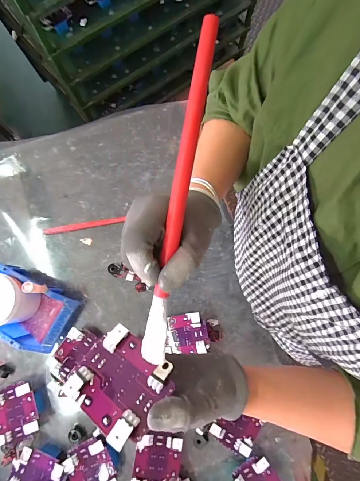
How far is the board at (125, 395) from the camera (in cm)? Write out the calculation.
Opposite edges: (85, 331), (164, 397)
Physical size parallel to the image plane ≈ 10.2 cm
Apparent size = √((164 - 85)² + (397 - 331)²) = 103 px
Focal length ≈ 280 px
Depth = focal length × physical size / apparent size = 280 × 10.2 / 103 = 27.7 cm
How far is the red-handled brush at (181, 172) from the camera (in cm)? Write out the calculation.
Opposite edges: (207, 15), (150, 362)
Physical size parallel to the image plane ≈ 28.9 cm
Apparent size = √((207 - 150)² + (362 - 15)²) = 352 px
Depth = focal length × physical size / apparent size = 280 × 28.9 / 352 = 23.0 cm
